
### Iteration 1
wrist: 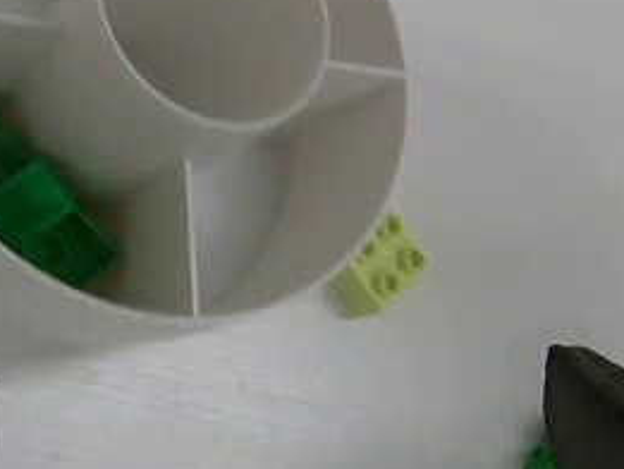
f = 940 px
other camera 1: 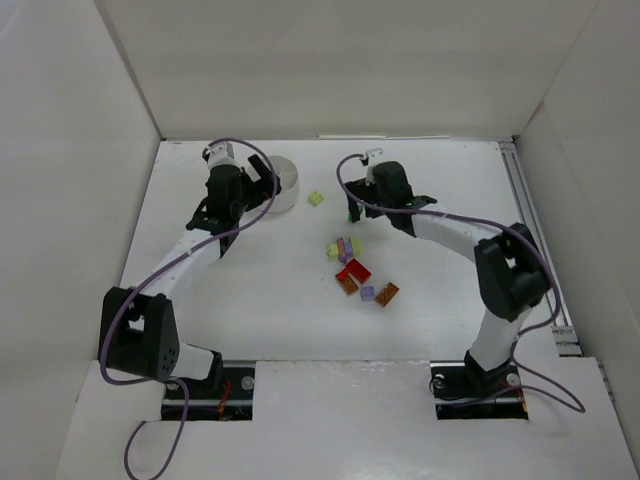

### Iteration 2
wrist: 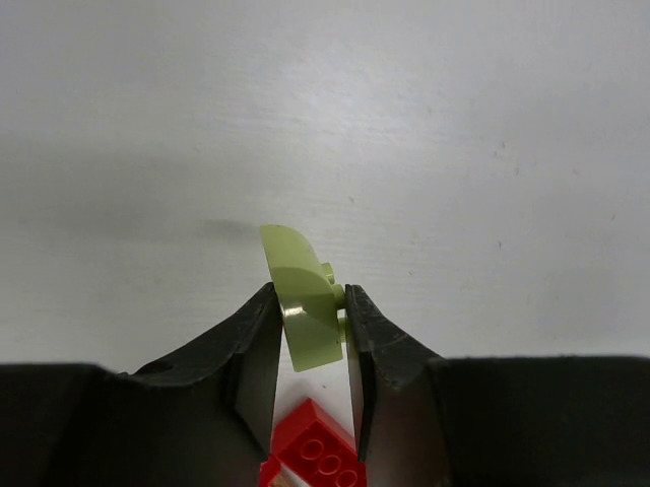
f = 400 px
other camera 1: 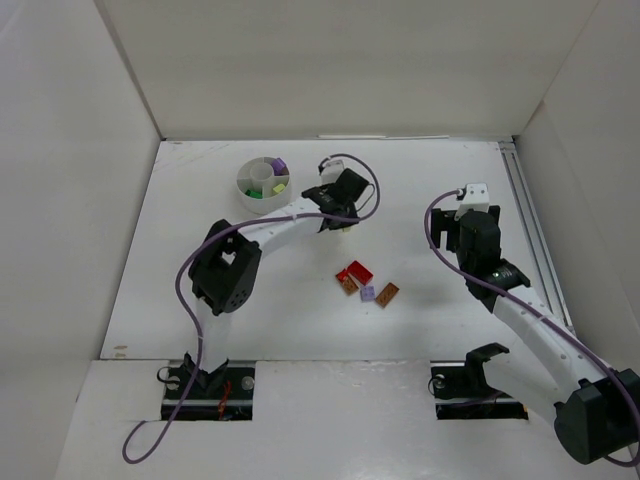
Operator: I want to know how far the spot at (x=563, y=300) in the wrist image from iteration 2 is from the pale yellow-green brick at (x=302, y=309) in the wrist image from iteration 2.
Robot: 21.3 centimeters
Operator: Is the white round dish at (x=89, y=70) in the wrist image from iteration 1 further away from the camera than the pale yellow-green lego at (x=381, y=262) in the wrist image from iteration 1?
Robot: no
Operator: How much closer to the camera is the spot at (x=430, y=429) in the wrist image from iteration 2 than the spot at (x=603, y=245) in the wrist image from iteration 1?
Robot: 41.6 centimeters
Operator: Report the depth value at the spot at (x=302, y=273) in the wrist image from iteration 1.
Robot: 26.7 centimeters
